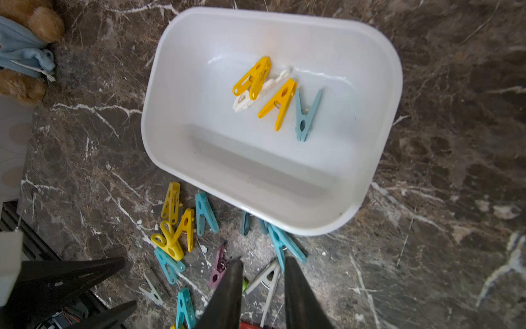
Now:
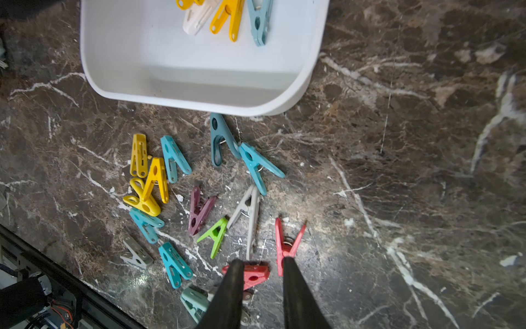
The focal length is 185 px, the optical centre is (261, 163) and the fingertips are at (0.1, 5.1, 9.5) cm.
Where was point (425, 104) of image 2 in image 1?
[442, 235]
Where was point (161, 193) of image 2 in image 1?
[188, 242]
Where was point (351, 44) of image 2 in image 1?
[384, 164]
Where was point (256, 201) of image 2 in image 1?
[277, 277]
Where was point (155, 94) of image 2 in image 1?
[195, 152]
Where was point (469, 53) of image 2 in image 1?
[487, 205]
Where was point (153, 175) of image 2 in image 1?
[184, 226]
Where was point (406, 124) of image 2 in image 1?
[423, 248]
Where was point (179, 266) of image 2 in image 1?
[189, 315]
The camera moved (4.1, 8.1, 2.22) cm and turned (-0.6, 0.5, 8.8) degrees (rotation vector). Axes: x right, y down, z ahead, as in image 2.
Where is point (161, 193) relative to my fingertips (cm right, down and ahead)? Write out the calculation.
In image 1: (188, 242)
Lens distortion: small
With the camera's turn undone = (188, 242) rotated by (0.6, -0.5, -8.8) degrees = (199, 250)
Disparity in y = 250 - 193 = 57 px
Pixels from centre = 250 - 163 = 87 px
Depth = (focal length * move down - pixels from centre * move ahead) / disparity = (185 * 8.1 - 87 * 2.22) / 57 = (1498.5 - 193.14) / 57 = 1305.36 / 57 = 22.9 cm
Right of the camera ~ -12.4 cm
Down from the camera ~ 3.5 cm
From the fingertips = (right, down, depth) - fingertips = (-12.4, 3.5, 22.9) - (0.1, 5.1, 9.5) = (-12.5, -1.6, 13.4) cm
Would the fingertips close on that exact spot? no
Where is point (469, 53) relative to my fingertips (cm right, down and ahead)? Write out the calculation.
In image 1: (487, 205)
Lens distortion: small, but non-square pixels can throw off triangulation
Depth ~ 14.2 cm
Right of the camera ~ 16.0 cm
Down from the camera ~ -7.9 cm
From the fingertips = (right, down, depth) - fingertips = (16.0, -7.9, 14.2) - (0.1, 5.1, 9.5) = (15.9, -13.0, 4.7) cm
Would the fingertips close on that exact spot? no
